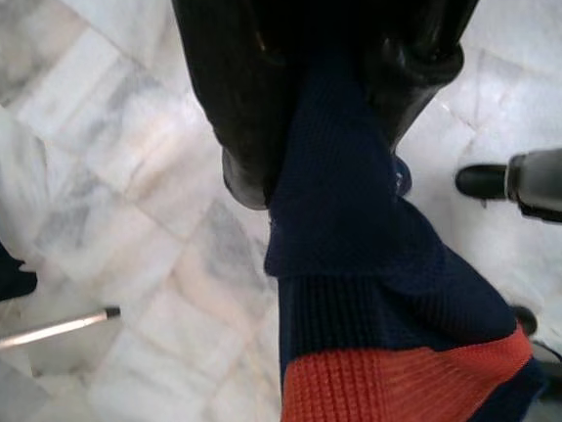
Q1. which one closer to camera, the spot at pixel x=170, y=365 or the spot at pixel x=487, y=143?
A. the spot at pixel x=170, y=365 B. the spot at pixel x=487, y=143
A1. B

Q2. What's the distance to the spot at pixel x=168, y=54 from the camera position?
A. 2.165 meters B. 0.550 meters C. 1.371 meters D. 0.869 meters
A2. D

Q3. How far back from the lens is the spot at pixel x=549, y=233?
A. 0.408 meters B. 0.716 meters
A3. B

Q4. Camera distance of the spot at pixel x=161, y=284?
A. 1.778 meters B. 0.908 meters
A4. B

